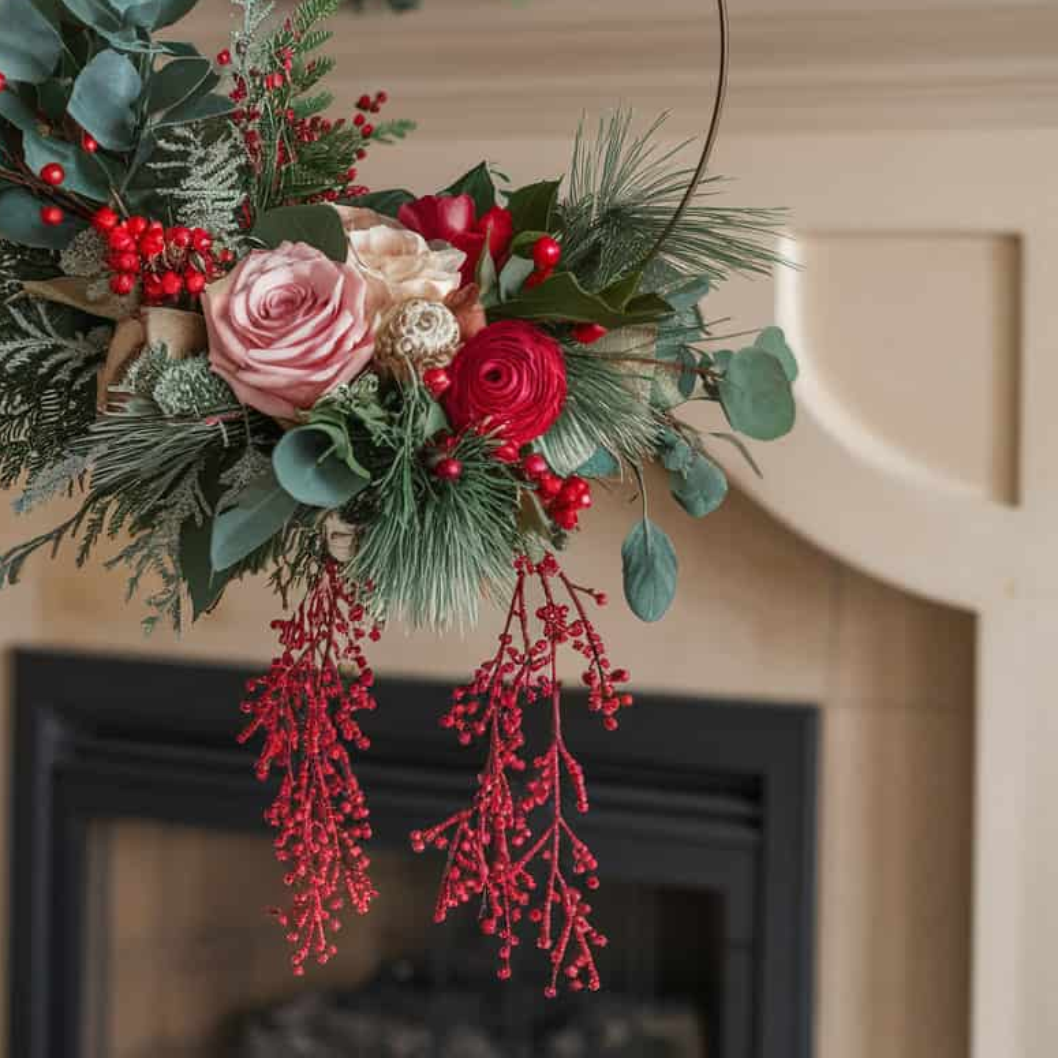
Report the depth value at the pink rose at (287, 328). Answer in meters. about 1.153 m
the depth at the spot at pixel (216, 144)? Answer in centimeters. about 122.4 cm
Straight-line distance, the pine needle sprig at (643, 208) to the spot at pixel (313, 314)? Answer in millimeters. about 211 mm
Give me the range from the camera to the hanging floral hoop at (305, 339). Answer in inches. about 45.3 in
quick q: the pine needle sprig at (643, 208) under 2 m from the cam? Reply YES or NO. YES
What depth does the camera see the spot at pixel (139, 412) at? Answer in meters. about 1.181 m
